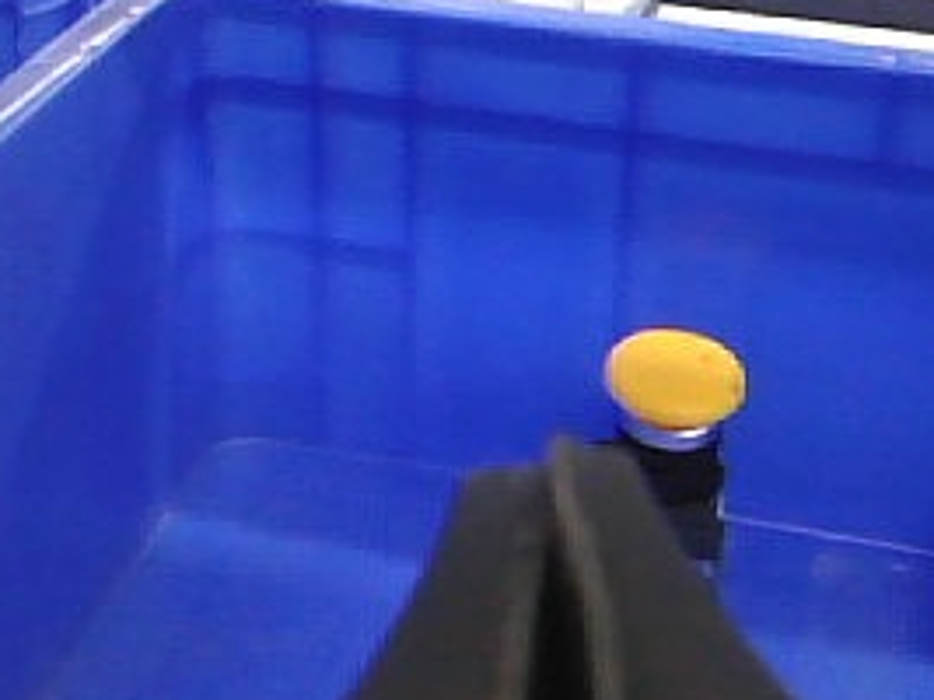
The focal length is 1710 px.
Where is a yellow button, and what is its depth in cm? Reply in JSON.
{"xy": [673, 376], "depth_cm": 44.3}
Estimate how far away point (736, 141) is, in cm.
45.1
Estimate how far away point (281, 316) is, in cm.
50.6
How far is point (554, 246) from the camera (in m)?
0.476
